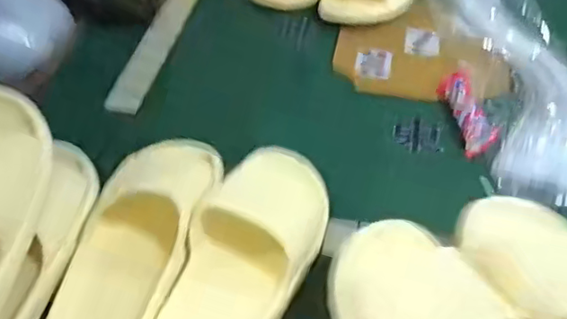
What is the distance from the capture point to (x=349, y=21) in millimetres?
793

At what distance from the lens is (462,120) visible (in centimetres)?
63.4

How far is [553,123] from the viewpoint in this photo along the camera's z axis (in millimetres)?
626

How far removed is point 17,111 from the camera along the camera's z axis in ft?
1.637

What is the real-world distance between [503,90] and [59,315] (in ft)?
1.736

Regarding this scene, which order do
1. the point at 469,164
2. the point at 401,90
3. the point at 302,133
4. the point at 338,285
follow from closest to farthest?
the point at 338,285, the point at 469,164, the point at 401,90, the point at 302,133

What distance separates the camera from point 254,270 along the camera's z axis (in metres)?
0.487

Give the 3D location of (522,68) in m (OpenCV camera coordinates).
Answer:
(0.293, -0.111, 0.718)

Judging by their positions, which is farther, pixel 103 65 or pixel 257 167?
pixel 103 65

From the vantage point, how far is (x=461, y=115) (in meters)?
0.636

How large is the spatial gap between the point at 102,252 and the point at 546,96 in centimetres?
50.8

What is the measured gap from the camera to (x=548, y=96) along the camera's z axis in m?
0.668

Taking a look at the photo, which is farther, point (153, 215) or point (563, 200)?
point (563, 200)

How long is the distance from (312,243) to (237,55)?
34.5cm

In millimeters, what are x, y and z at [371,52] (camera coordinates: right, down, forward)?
(113, -137, 761)

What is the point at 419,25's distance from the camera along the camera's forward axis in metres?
0.795

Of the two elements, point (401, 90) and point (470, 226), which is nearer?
point (470, 226)

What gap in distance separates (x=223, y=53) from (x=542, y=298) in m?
0.518

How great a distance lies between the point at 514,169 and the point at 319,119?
280 mm

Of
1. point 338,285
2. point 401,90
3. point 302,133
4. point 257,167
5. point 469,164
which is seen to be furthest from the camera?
point 302,133

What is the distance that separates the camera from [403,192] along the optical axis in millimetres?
634

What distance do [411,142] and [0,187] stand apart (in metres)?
0.401

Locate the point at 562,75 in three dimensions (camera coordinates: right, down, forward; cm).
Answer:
(33.1, -9.9, 69.3)
